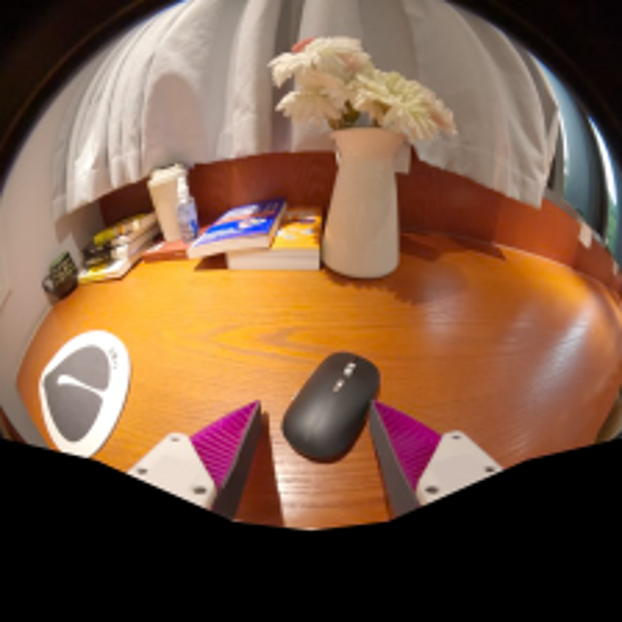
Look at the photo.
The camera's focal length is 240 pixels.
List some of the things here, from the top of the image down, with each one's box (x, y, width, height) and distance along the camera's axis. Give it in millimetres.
white flower: [278, 92, 64, 30]; 215 mm
white vase: [322, 128, 83, 150]; 326 mm
white paper cup: [147, 164, 39, 78]; 356 mm
clear pump bottle: [178, 178, 19, 64]; 385 mm
blue book: [186, 197, 100, 61]; 385 mm
yellow book: [228, 205, 94, 64]; 365 mm
yellow book: [92, 211, 66, 36]; 394 mm
black computer mouse: [283, 353, 97, 108]; 166 mm

